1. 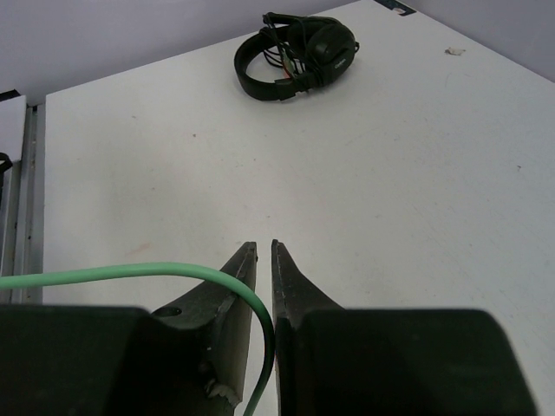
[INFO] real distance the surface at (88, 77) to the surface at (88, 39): 0.069 m
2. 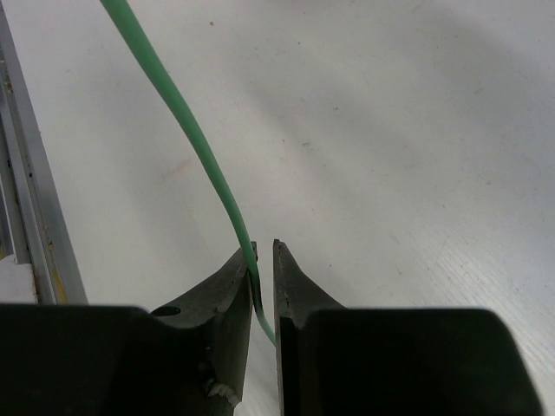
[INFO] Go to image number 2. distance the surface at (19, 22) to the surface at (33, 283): 0.366 m
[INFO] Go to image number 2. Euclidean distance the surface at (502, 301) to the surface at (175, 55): 0.363 m
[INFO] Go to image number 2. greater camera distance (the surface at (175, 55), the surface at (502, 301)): the surface at (175, 55)
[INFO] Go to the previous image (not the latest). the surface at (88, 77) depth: 0.630 m
